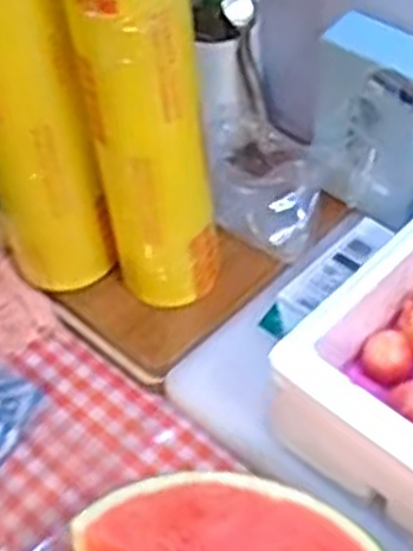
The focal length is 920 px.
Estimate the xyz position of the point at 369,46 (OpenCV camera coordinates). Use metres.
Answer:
(0.143, -0.200, 0.783)

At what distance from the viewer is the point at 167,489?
0.677 metres

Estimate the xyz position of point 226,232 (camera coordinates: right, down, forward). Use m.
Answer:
(0.019, -0.041, 0.884)

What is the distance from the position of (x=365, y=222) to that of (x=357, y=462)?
11.61 inches

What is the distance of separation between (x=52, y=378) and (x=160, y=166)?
0.235 metres

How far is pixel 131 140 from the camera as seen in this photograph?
2.376 ft

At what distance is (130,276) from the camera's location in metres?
0.852

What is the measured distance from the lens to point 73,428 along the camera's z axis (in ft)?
2.700

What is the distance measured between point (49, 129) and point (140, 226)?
0.374 feet

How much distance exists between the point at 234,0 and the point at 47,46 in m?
0.229

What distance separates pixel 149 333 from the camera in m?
0.829

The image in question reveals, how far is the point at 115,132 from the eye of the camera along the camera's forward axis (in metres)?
0.719

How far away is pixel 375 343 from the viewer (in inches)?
29.20

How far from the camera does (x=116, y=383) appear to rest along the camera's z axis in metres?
0.845

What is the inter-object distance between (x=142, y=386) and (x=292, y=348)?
0.203 meters

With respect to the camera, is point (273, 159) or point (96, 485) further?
point (273, 159)

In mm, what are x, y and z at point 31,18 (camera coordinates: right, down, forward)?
(-131, -192, 681)

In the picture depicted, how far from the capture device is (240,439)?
0.788m

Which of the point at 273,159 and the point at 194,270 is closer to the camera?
the point at 194,270

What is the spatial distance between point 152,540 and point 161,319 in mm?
244
